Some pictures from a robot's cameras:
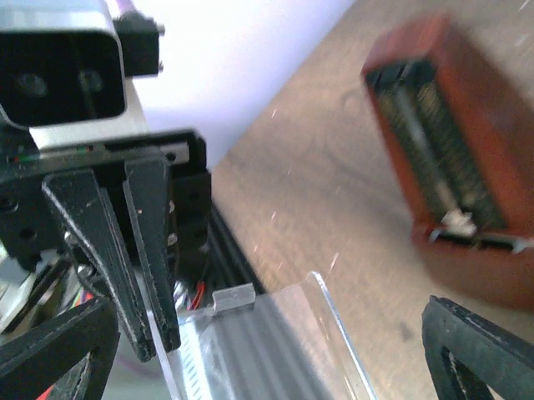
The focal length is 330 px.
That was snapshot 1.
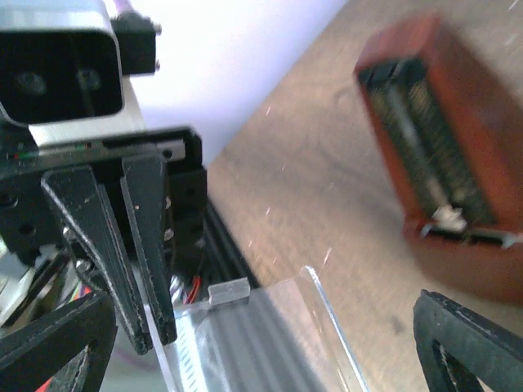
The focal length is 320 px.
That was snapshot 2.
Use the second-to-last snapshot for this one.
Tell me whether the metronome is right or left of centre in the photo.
Right
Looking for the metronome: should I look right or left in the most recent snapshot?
Right
